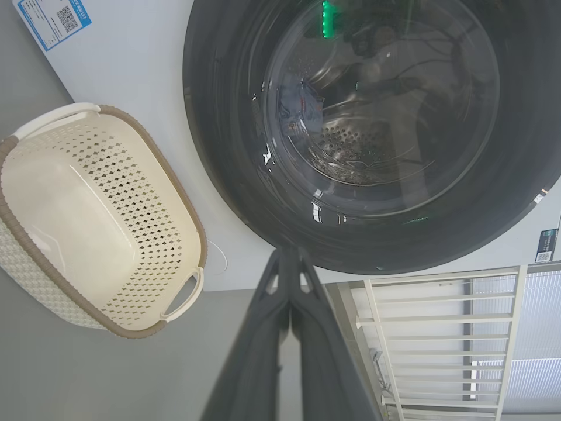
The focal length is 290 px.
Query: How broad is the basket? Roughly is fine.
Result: ~230 mm
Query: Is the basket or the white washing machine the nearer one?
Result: The white washing machine
